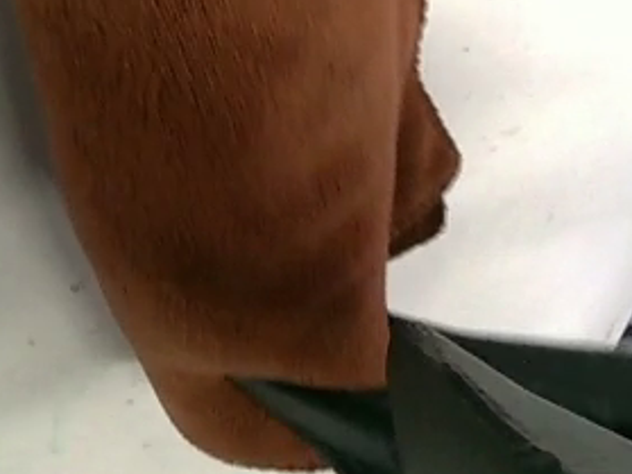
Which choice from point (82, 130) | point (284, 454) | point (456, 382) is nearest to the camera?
point (456, 382)

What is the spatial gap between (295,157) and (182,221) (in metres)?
0.021

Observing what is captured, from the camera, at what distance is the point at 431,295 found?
0.378 m

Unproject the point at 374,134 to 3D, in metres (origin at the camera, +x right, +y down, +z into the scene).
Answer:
(0.010, -0.018, 0.153)

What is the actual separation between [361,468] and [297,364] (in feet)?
0.107

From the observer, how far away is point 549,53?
35.0cm

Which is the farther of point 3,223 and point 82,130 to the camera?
point 3,223

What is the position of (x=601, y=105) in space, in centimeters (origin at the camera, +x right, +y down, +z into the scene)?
(13.3, -6.2, 43.0)

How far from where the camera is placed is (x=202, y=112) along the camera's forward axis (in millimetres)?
135

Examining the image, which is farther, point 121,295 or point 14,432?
point 14,432

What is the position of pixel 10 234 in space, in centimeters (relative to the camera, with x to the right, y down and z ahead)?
(-6.2, 0.0, 17.4)

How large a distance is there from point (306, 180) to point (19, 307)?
0.078m

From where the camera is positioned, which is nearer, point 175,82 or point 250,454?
point 175,82

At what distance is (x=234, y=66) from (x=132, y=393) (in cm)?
13.1

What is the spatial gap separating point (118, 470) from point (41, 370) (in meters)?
0.060

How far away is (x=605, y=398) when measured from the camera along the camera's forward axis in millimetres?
168

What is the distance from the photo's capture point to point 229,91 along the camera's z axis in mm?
134

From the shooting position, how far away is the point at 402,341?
0.138 m

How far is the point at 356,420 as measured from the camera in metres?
0.174

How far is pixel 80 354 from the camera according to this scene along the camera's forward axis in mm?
211

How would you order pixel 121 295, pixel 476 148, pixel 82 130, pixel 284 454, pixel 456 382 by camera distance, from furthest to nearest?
pixel 476 148, pixel 284 454, pixel 121 295, pixel 82 130, pixel 456 382

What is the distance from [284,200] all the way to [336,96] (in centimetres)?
1.9

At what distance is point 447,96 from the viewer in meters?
0.300
